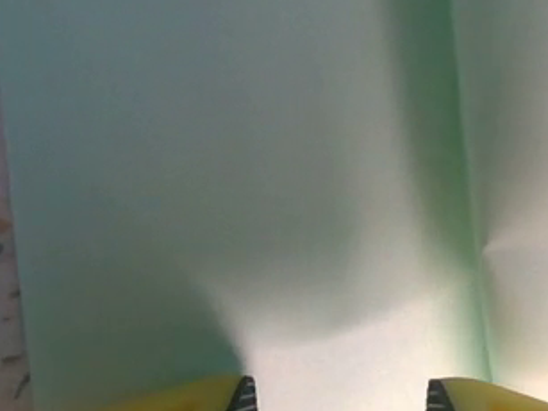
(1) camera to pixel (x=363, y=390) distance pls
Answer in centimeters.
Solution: Somewhere near 10.9 centimeters.
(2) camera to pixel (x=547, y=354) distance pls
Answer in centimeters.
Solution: Somewhere near 10.6 centimeters.
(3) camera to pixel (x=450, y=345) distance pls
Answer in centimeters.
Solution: Somewhere near 11.1 centimeters.
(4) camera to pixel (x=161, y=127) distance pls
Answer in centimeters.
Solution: Somewhere near 7.3 centimeters.
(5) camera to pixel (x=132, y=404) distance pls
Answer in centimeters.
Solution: Somewhere near 8.2 centimeters.
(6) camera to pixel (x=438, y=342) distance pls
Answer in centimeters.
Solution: Somewhere near 10.9 centimeters.
